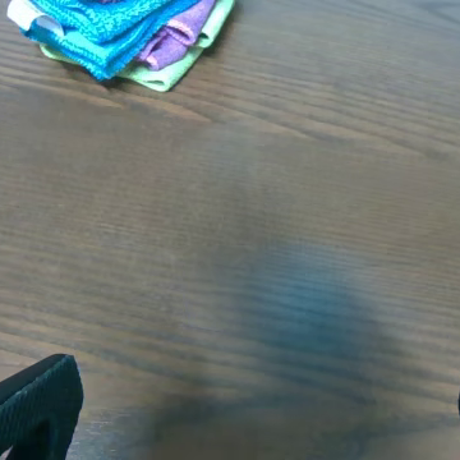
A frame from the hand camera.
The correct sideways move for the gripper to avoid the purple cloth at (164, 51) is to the right.
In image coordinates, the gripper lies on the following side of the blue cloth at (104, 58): right.
